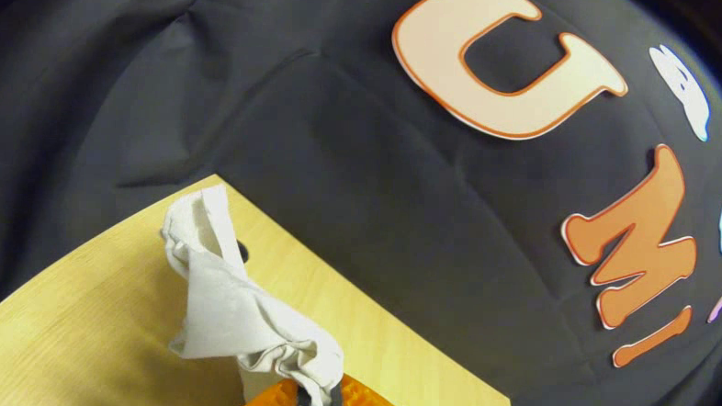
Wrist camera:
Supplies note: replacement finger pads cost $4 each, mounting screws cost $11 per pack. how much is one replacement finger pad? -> $4 each
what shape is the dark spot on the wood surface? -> It looks round, though it's partly hidden.
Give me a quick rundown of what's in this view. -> A crumpled white cloth is at the orange gripper fingers, over a light wood surface. Behind it is a wrinkled black fabric backdrop with large cream and orange letters on it, plus some paler pieces at the right edge.
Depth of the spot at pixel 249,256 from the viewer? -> 18.7 in
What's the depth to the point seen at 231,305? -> 5.1 in
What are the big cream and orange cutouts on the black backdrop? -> They're letters, including a U, an M and an I.
